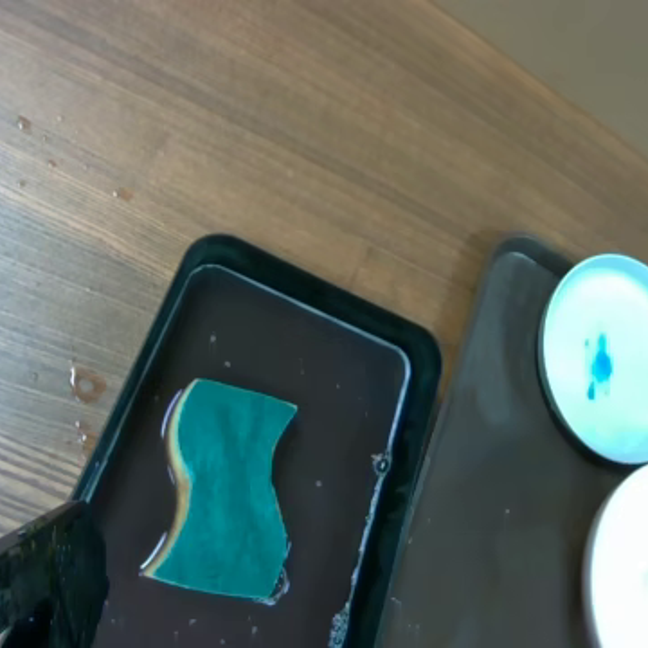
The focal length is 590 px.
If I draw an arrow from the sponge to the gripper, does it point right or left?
right
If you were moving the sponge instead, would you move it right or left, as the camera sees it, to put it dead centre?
right
